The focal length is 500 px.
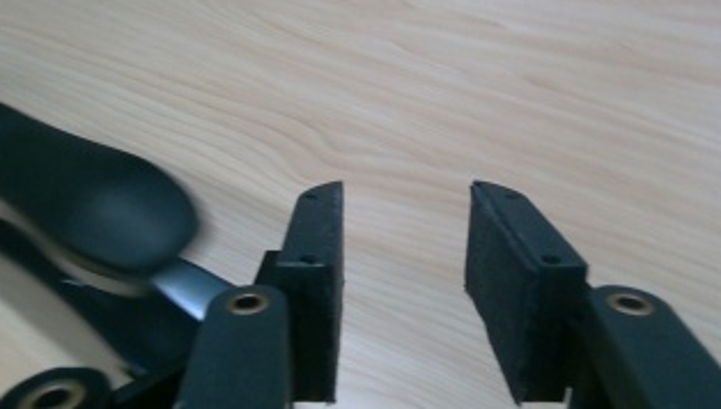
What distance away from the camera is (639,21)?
1.094 ft

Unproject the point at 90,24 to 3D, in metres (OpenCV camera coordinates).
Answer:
(-0.220, -0.147, 0.401)

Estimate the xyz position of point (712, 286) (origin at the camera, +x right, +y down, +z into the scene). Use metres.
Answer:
(0.144, 0.033, 0.203)

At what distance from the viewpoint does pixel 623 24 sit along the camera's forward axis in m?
0.334

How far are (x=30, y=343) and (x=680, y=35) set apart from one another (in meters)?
0.404

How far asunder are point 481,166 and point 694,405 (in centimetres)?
21.4

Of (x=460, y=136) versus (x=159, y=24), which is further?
(x=159, y=24)

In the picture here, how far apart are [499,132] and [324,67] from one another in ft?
0.411

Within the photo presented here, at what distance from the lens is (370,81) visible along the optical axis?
31.5 cm

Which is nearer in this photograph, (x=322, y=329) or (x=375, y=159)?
(x=322, y=329)

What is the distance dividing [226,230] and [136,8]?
0.891 feet

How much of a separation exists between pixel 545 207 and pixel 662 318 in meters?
0.180

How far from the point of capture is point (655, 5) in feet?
1.136

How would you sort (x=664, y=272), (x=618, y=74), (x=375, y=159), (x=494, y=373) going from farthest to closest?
(x=618, y=74) → (x=375, y=159) → (x=664, y=272) → (x=494, y=373)

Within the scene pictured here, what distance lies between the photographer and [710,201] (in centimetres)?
23.1

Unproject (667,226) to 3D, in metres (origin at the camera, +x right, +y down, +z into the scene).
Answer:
(0.139, 0.010, 0.224)

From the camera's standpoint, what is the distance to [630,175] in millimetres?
246

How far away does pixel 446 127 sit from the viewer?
0.921 ft

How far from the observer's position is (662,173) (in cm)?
24.5

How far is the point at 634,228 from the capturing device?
225mm

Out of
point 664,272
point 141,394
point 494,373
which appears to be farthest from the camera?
point 664,272

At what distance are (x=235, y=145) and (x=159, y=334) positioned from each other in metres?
0.124

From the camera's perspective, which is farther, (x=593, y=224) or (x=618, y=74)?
(x=618, y=74)
